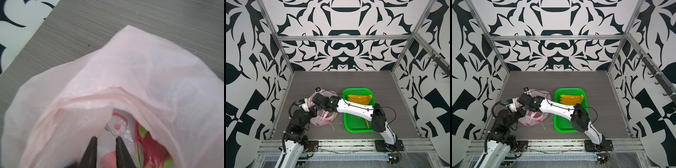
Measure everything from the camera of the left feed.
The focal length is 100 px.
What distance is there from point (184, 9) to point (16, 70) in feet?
1.809

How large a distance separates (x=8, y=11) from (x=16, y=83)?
213 millimetres

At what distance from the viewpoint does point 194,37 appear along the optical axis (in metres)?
0.306

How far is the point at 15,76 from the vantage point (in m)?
0.292

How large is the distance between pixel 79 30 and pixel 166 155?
1.219ft

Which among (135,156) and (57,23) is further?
(57,23)

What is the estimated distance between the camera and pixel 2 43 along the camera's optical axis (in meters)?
0.320

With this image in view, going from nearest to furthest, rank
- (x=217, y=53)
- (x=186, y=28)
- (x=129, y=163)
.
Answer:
(x=129, y=163), (x=217, y=53), (x=186, y=28)

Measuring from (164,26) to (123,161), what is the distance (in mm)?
363

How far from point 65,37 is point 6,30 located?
194 mm

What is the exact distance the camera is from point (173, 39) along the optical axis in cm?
30.7

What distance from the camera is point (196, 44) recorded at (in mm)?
300

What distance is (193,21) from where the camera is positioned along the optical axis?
0.321m

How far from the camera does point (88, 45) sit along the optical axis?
312 millimetres

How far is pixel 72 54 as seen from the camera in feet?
1.005

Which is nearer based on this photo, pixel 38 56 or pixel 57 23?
pixel 38 56

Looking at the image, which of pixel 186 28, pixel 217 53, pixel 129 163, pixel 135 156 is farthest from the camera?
pixel 186 28

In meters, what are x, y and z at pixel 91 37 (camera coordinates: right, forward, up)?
(-0.064, 0.319, 0.136)

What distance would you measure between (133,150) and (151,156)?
0.103 feet

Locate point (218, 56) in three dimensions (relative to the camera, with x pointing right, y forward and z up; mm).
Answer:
(281, 288, 68)

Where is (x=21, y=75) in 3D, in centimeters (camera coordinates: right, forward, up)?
(-26.8, 29.2, 2.3)

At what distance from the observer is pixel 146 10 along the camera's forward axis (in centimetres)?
34.0

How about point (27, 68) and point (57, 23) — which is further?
point (57, 23)
